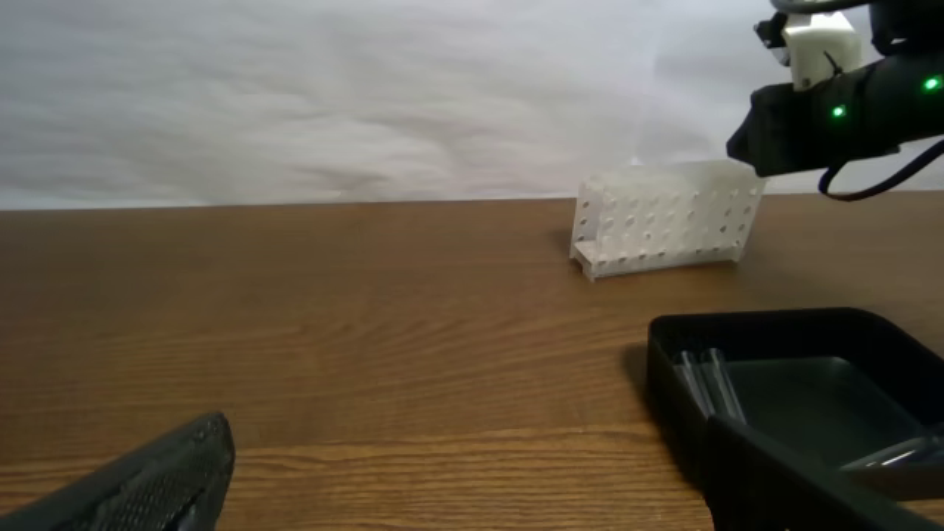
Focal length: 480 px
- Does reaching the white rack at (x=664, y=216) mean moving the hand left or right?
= right
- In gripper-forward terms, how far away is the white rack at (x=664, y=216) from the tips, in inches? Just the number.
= 14.6
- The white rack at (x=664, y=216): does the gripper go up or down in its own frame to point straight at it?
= down
